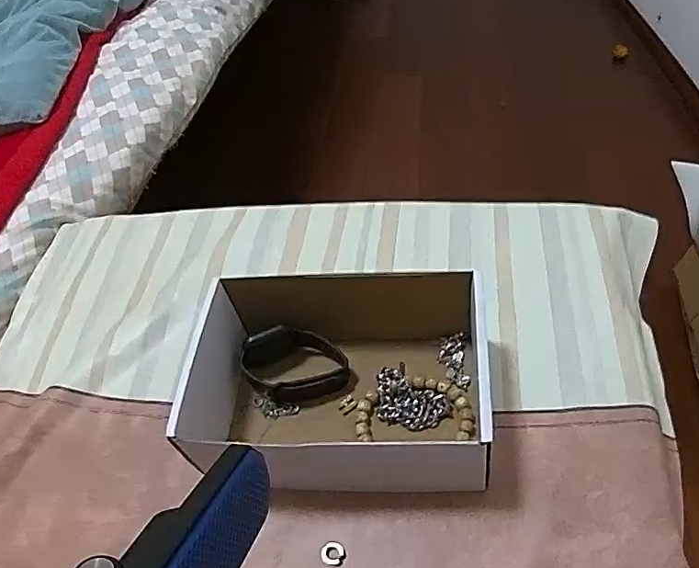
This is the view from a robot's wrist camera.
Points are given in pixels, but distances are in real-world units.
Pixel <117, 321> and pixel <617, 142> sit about 122.2 centimetres from each other.
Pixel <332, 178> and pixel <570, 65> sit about 84.1 centimetres from each other.
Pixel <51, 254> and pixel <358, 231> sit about 34.1 centimetres from each other.
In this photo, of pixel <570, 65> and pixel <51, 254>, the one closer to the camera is pixel <51, 254>.
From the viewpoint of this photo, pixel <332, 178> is 130.6 centimetres away.
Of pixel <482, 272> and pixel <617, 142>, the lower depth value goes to pixel <482, 272>.
